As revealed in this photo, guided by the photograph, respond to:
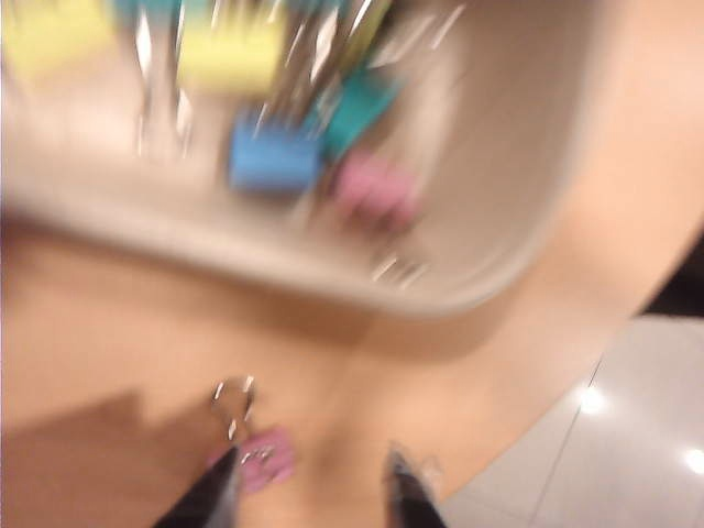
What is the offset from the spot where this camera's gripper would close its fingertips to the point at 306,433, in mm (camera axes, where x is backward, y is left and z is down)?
(-76, 10, 20)

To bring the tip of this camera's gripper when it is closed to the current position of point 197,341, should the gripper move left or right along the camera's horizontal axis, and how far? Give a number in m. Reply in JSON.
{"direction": "left", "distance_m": 0.041}

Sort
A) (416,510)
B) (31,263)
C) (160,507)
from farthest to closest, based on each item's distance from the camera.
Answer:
(160,507) → (31,263) → (416,510)

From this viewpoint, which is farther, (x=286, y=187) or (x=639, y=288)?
(x=639, y=288)

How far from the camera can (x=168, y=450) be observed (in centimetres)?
15.4

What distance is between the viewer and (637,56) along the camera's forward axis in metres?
0.202

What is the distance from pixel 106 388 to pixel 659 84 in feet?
0.773

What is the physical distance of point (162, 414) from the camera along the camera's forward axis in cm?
15.2

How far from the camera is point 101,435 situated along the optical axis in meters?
0.147

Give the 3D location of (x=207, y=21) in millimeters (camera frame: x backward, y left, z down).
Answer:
(-127, 39, -62)

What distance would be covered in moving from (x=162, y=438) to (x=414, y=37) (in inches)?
5.70

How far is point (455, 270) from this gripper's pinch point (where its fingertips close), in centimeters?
6.7

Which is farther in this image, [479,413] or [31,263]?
[479,413]

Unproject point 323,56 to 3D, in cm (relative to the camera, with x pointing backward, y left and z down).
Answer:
(-13.9, 1.0, -5.8)

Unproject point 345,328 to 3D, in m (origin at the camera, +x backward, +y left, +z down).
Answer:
(-0.171, 0.005, 0.022)

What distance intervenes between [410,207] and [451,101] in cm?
3.8

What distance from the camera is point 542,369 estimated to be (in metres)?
0.207

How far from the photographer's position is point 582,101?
0.437ft

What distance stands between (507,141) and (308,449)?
0.120 m

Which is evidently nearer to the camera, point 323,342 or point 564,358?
point 323,342

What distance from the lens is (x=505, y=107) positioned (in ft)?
0.497

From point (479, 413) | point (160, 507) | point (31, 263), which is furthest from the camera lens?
point (479, 413)

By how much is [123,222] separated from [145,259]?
5.1 centimetres

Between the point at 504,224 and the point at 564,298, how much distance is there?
8.4cm

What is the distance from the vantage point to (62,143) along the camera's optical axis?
125 millimetres

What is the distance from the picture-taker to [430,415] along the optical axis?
0.189m

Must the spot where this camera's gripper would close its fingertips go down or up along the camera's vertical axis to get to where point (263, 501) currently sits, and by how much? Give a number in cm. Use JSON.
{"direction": "down", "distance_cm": 4.1}
